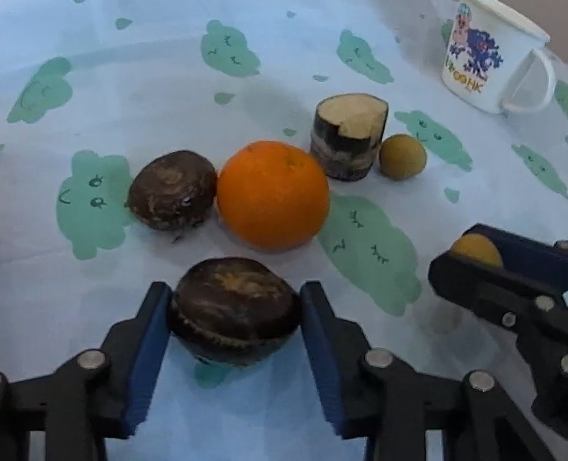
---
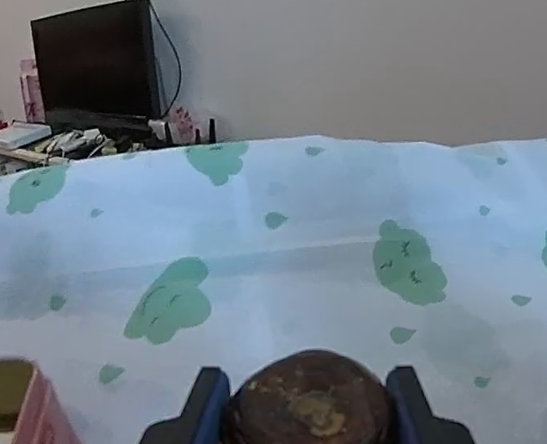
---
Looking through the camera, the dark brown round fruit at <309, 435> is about 3.7 inches away.
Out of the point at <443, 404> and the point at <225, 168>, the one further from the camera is the point at <225, 168>.
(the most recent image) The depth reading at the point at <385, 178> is 12.9 inches.
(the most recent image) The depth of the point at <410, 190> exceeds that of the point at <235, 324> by 2.4 inches.
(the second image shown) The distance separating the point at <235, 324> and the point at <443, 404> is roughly 4.7 inches.
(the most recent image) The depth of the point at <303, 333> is 10.1 inches.
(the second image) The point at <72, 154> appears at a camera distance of 66.6 inches.
